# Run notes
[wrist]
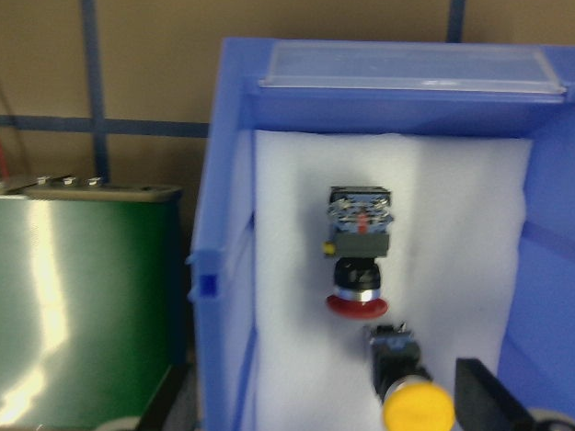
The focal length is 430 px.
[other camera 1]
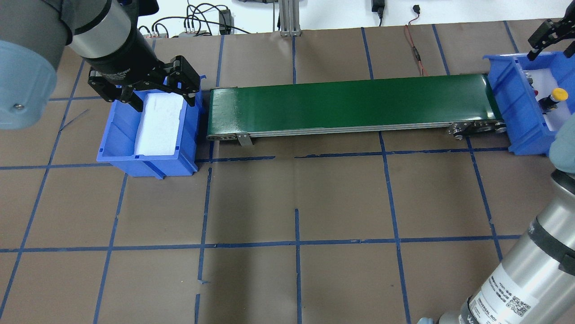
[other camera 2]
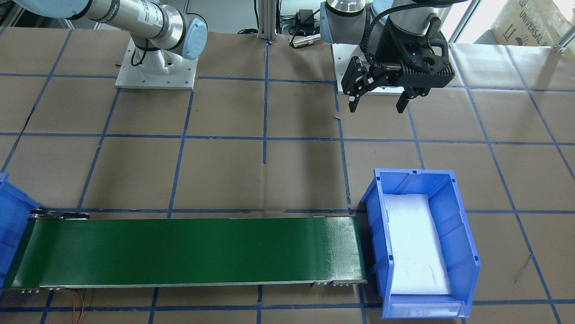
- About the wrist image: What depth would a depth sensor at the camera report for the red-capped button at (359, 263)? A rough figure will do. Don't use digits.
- Twenty-six centimetres
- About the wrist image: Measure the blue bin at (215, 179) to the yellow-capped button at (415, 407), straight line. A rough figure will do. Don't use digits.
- Sixteen centimetres
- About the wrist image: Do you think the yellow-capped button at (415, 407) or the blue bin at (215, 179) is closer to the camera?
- The blue bin
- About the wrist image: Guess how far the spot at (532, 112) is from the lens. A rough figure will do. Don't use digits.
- Twenty-three centimetres
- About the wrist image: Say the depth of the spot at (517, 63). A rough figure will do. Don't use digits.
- Twenty-three centimetres
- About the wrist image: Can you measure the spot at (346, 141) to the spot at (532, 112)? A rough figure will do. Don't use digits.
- Ten centimetres
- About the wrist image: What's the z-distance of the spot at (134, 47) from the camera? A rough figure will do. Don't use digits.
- Twenty-eight centimetres
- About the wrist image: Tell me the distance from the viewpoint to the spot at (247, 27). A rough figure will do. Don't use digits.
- Twenty-eight centimetres
